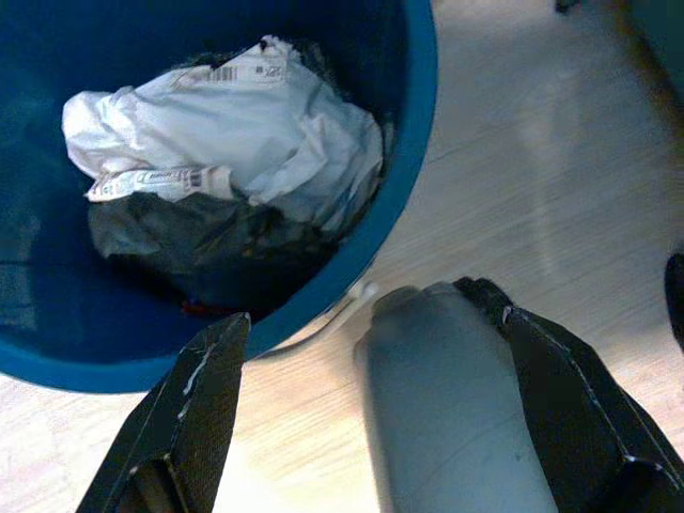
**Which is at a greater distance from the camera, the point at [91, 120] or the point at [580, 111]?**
Of the point at [91, 120] and the point at [580, 111], the camera is farther from the point at [580, 111].

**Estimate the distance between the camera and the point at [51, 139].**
The distance from the camera to the point at [51, 139] is 0.367 meters.

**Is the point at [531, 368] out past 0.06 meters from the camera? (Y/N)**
Y

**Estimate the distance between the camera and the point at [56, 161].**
The z-distance from the camera to the point at [56, 161] is 0.371 meters.

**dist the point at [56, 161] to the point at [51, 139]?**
The point at [56, 161] and the point at [51, 139] sit about 0.019 meters from each other.

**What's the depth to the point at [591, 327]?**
From where the picture was taken, the point at [591, 327] is about 0.472 meters away.

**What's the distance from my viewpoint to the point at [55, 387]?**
The distance between the camera and the point at [55, 387] comes out to 0.194 meters.

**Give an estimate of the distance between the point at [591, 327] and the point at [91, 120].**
The Euclidean distance from the point at [591, 327] to the point at [91, 120] measures 0.529 meters.

